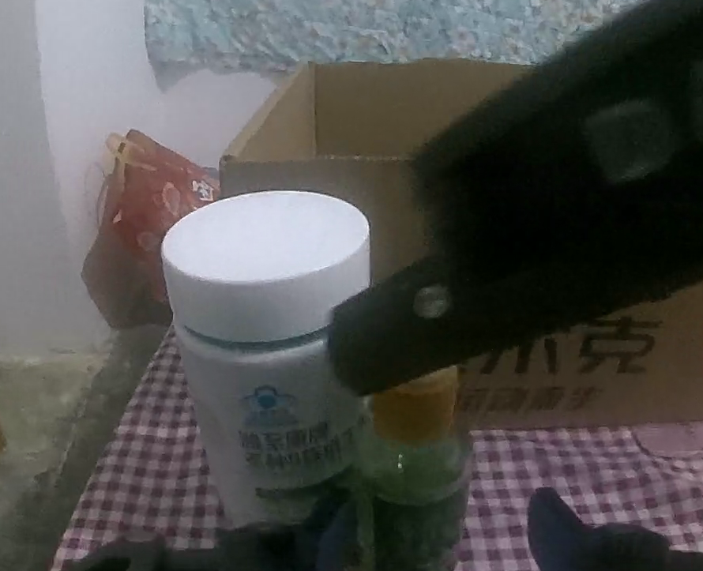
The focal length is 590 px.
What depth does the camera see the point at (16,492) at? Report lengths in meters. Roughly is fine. About 0.77 meters.
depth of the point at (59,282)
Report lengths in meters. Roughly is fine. About 1.01 meters.
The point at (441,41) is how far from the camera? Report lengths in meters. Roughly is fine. About 1.33 meters.
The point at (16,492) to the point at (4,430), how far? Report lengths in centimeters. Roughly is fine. About 16 centimeters.
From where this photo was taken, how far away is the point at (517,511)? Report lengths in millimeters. About 206 millimeters.
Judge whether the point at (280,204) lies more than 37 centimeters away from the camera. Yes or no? No.
